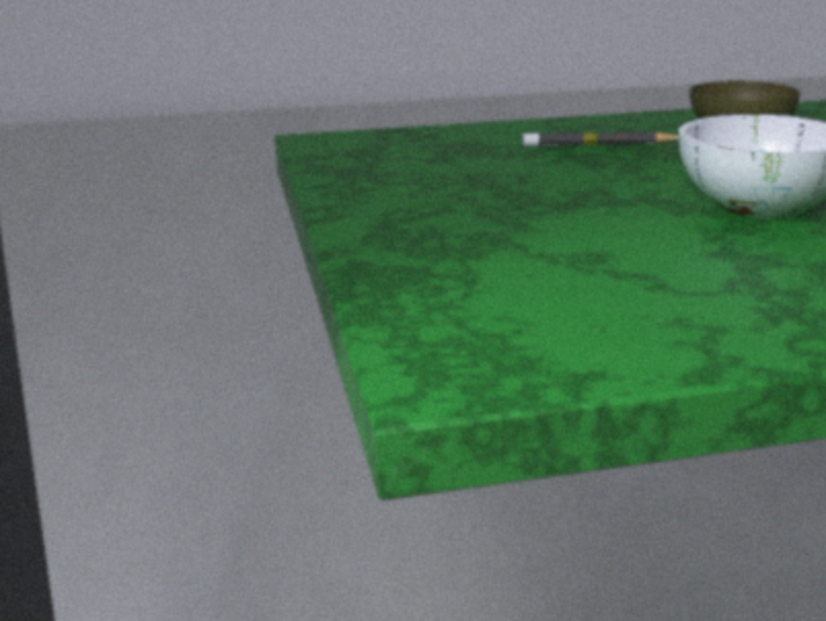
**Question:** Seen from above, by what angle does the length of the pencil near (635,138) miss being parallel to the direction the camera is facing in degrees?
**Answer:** about 87 deg

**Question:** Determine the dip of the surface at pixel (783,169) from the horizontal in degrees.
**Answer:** about 81 deg

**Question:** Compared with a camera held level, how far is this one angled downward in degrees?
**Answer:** about 21 deg

